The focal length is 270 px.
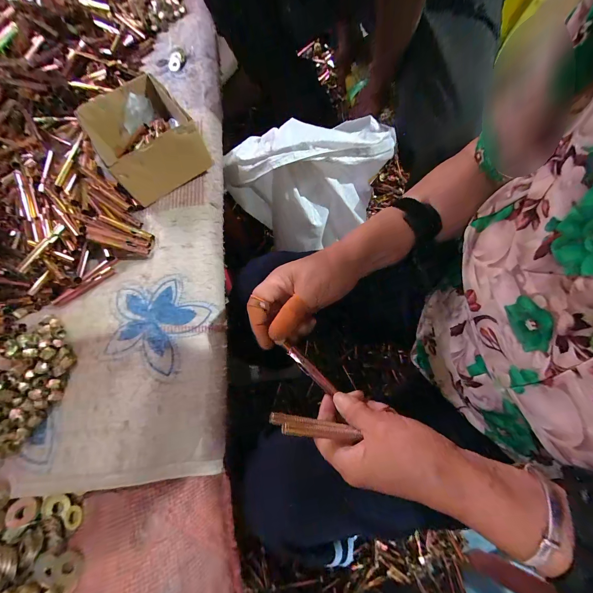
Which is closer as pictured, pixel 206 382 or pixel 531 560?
pixel 531 560

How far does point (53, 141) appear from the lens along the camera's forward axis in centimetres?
49.4

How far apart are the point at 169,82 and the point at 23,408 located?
1.997ft

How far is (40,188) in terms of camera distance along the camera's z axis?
1.426 ft

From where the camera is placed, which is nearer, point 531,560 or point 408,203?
point 531,560

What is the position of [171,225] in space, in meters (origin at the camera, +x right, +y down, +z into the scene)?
(-0.181, -0.103, 0.387)

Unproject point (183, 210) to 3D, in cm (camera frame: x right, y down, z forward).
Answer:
(-16.9, -12.9, 40.0)

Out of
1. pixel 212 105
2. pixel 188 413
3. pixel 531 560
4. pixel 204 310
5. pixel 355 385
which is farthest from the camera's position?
pixel 355 385

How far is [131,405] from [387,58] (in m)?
0.760

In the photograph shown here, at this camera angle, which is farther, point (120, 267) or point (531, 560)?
point (120, 267)

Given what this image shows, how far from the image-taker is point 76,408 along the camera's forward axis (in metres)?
0.283

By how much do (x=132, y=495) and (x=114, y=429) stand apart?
6.3cm

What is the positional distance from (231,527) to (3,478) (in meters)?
0.242

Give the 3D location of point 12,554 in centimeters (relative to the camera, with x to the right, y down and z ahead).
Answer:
(-25.9, 23.5, 24.4)

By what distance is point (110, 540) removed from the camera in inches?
9.38

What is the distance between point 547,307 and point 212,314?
0.323 meters

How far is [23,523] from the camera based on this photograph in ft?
0.824

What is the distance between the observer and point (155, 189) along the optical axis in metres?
0.397

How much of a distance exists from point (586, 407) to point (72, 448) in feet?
1.398

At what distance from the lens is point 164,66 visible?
55.8 cm

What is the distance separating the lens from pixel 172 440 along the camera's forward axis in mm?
270

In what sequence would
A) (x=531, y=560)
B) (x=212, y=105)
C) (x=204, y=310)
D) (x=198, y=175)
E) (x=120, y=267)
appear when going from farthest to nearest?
1. (x=212, y=105)
2. (x=198, y=175)
3. (x=120, y=267)
4. (x=204, y=310)
5. (x=531, y=560)

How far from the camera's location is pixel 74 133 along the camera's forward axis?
0.490 meters
